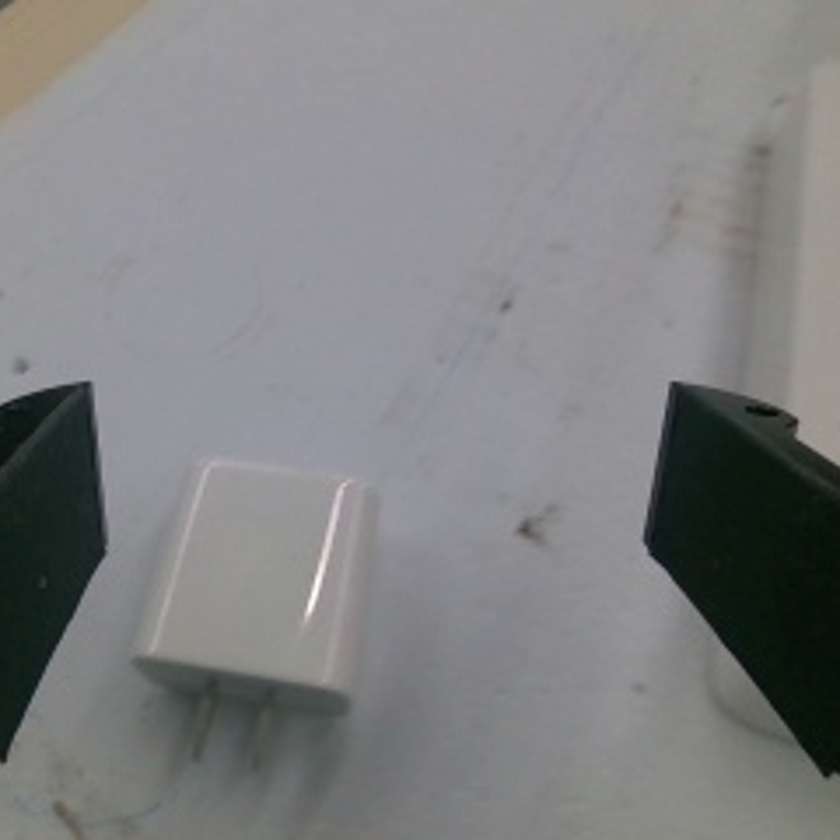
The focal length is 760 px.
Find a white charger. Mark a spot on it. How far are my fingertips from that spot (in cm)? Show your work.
Where the fingertips would meet: at (373, 470), depth ~ 11.4 cm
White charger: at (260, 582), depth ~ 16.3 cm
Ahead = object depth - fingertip depth = 16.3 - 11.4 = 4.9 cm
Right of the fingertips ~ -2.0 cm
Down from the fingertips ~ 2.7 cm
Straight-line distance = sqrt(ahead**2 + right**2 + down**2) = sqrt(4.9**2 + (-2.0)**2 + 2.7**2) = 5.9 cm
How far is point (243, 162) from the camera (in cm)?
27.9
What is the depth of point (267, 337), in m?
0.233
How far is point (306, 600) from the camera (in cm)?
16.0
